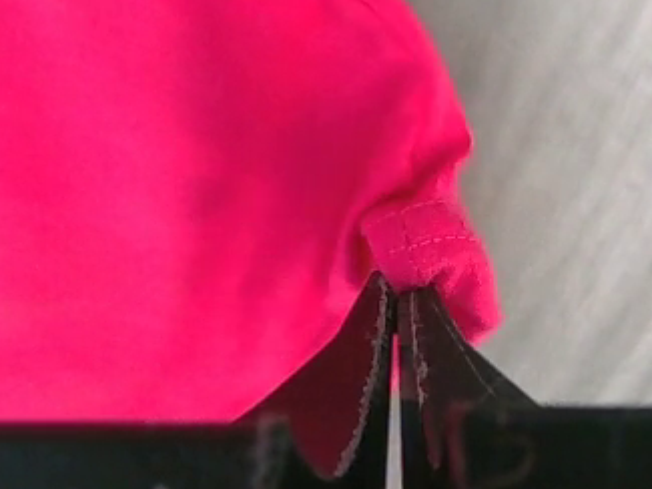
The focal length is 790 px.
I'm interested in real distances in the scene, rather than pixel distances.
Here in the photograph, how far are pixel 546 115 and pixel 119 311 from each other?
0.101 metres

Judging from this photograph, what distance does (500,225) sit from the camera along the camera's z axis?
165 mm

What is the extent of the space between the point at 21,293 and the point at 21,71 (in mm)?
51

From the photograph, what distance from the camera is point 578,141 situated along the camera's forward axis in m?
0.152

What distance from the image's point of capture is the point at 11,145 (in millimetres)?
163

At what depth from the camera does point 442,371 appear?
9.6cm

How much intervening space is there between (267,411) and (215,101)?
0.271 ft

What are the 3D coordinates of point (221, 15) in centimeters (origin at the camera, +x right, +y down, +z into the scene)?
(-1.9, -4.3, 14.7)

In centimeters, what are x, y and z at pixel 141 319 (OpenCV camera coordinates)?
(-4.0, 1.6, 18.0)

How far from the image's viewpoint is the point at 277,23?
147mm

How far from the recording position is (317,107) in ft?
0.504

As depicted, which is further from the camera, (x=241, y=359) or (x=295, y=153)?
(x=241, y=359)

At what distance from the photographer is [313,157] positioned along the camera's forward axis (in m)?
0.158

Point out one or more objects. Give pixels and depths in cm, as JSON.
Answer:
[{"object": "shirt", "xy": [422, 241], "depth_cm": 14.9}]

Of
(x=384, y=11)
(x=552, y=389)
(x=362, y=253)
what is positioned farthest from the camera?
(x=552, y=389)

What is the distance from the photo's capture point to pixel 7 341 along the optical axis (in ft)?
0.612

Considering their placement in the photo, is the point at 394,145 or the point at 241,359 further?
the point at 241,359

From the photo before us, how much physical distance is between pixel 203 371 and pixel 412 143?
0.244ft
